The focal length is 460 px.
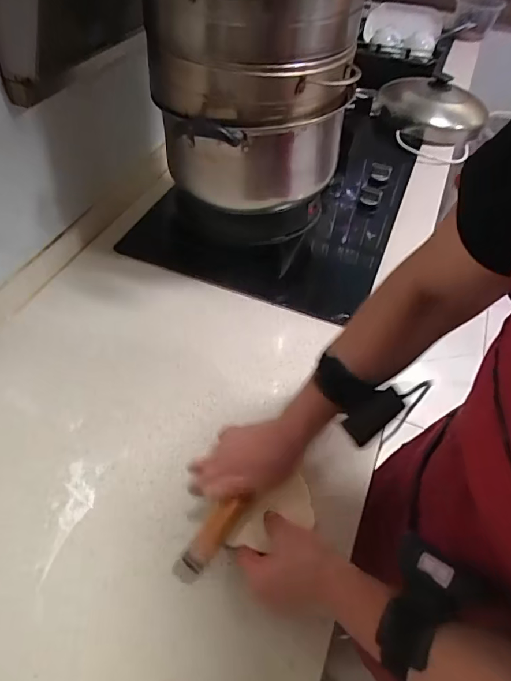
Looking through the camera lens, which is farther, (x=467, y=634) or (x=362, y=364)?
(x=362, y=364)

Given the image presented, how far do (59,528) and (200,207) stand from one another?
1.548 feet

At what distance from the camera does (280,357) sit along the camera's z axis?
2.245 feet

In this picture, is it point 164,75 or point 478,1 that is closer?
point 164,75

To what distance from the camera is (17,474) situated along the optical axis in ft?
1.787

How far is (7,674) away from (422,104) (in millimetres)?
1275

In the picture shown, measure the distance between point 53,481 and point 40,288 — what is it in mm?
331

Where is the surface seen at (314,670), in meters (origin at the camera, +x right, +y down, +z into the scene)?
(0.055, 0.310, 0.448)

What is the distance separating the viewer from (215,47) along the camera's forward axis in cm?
50.8

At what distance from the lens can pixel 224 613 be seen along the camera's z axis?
1.551 feet

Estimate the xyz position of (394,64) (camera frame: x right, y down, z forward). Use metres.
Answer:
(0.449, -0.899, 1.462)

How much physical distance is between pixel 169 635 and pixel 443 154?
1.067m

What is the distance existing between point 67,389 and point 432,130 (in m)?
1.001

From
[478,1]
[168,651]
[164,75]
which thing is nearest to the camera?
[168,651]

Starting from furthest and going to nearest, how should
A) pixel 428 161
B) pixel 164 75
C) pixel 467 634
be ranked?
pixel 428 161 → pixel 164 75 → pixel 467 634

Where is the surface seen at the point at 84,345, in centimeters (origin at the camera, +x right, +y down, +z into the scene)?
(-25.3, 0.8, 66.1)

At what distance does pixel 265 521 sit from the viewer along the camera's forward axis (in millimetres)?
497

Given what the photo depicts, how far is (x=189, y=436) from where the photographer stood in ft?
1.919

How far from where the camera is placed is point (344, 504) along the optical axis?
541mm

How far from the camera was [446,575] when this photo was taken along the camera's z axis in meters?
0.364

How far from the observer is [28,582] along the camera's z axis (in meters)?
0.470

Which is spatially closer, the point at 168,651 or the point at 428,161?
the point at 168,651

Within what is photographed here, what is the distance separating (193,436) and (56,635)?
0.796 ft
